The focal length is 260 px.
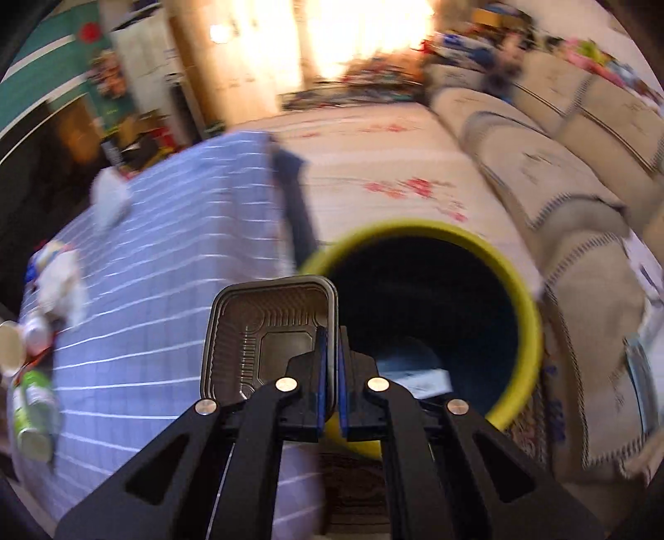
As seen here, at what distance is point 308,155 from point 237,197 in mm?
1230

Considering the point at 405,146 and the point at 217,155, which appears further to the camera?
the point at 405,146

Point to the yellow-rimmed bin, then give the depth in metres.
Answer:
(527,299), 0.186 metres

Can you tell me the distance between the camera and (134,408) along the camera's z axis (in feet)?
0.436

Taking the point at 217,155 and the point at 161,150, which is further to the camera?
the point at 161,150

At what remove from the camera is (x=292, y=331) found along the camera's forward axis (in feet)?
0.423

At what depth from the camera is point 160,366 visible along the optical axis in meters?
0.154

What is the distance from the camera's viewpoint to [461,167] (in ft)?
3.672

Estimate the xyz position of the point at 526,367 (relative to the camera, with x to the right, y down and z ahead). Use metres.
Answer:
(0.165, 0.080, 0.155)

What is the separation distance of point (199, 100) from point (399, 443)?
2.845 meters

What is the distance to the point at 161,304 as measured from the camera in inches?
7.40

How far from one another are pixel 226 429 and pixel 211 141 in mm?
399

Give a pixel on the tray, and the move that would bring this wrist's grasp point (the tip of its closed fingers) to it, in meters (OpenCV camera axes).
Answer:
(270, 332), offset (-0.033, -0.004, 0.001)

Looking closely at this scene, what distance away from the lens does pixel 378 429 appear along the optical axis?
0.210ft

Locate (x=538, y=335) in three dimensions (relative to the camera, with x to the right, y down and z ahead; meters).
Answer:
(0.185, 0.056, 0.165)

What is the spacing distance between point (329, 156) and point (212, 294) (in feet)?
4.287

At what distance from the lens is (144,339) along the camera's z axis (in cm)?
16.9

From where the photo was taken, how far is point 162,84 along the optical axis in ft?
4.708

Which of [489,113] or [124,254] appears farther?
[489,113]
